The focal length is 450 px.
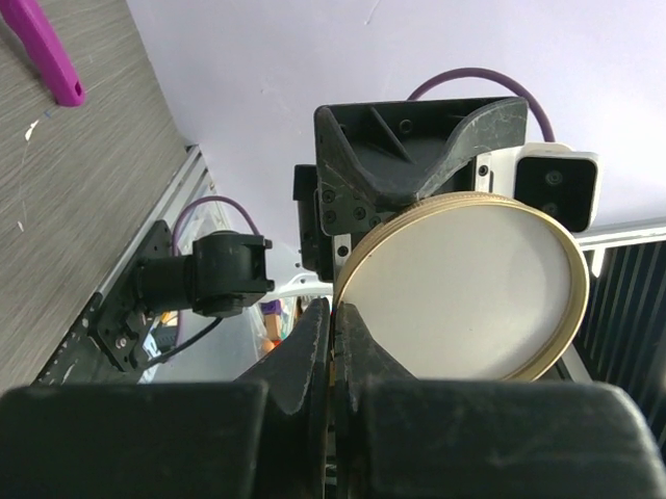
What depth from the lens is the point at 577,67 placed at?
65.0 centimetres

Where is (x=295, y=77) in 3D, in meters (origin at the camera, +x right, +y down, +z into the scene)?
(-0.056, -0.256, 0.669)

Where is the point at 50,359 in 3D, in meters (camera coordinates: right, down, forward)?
(-0.239, 0.093, 0.378)

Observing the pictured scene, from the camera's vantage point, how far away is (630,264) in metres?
3.337

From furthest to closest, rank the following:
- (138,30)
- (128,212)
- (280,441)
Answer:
(138,30)
(128,212)
(280,441)

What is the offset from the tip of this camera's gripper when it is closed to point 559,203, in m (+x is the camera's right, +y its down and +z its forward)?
(0.126, -0.044, 0.097)

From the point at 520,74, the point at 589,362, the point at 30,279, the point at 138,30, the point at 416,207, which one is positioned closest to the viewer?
the point at 416,207

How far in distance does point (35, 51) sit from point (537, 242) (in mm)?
423

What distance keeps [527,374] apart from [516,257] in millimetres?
48

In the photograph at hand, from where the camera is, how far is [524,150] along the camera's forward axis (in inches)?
9.99

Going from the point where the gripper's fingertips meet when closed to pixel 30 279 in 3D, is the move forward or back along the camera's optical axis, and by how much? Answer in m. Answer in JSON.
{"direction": "forward", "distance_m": 0.216}

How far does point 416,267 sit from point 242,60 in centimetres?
59.5

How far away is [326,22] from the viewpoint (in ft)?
2.042

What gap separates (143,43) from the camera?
24.96 inches

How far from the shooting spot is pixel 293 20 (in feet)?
2.038

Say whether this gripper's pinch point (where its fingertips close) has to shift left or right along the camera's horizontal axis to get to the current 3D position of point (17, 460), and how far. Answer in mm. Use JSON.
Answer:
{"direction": "left", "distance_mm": 20}

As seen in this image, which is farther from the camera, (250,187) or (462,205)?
(250,187)

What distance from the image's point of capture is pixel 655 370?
3.126 m

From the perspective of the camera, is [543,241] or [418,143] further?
[418,143]

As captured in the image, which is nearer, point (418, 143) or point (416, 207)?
point (416, 207)

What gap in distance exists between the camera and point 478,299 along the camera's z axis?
162mm

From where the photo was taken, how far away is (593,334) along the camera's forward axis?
3870 mm

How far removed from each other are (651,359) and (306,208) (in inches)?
146.04

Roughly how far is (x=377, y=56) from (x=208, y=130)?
0.288 m

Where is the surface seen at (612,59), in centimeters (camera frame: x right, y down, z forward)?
(40.5, -27.5, 64.2)

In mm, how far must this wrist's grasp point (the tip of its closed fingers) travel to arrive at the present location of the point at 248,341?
746

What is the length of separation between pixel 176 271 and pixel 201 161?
0.312 meters
